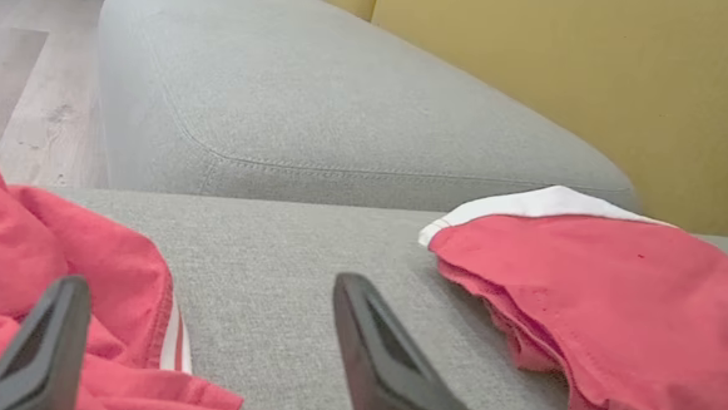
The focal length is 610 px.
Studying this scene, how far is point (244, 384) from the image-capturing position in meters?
0.22

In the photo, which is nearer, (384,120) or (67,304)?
(67,304)

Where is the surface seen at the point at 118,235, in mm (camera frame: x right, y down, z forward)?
(-92, 11, 220)

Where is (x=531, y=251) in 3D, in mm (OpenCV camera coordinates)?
(76, 23, 314)

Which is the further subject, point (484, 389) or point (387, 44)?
point (387, 44)

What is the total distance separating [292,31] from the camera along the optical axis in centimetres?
98.2

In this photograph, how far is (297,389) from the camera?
226 mm

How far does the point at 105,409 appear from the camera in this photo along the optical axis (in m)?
0.13

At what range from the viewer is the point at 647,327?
281mm

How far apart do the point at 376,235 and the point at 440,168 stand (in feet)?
0.94

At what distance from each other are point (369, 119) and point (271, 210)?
1.008ft

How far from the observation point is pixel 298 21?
1.09 m

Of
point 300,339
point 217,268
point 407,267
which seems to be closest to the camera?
point 300,339

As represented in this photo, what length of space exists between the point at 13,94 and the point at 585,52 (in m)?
1.25

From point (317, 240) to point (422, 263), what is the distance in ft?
0.19

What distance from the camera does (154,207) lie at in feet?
1.13

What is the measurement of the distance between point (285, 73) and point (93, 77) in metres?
1.17

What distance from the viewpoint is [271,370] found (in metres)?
0.23

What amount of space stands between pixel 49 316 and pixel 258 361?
15.7 centimetres

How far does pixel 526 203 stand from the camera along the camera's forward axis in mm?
362

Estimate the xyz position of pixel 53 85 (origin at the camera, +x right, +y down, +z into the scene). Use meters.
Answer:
(-0.823, -0.329, 1.533)

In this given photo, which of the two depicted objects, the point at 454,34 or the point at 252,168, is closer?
the point at 252,168

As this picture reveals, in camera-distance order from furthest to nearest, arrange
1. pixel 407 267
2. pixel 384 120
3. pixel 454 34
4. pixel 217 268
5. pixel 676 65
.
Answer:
pixel 454 34 > pixel 676 65 > pixel 384 120 > pixel 407 267 > pixel 217 268
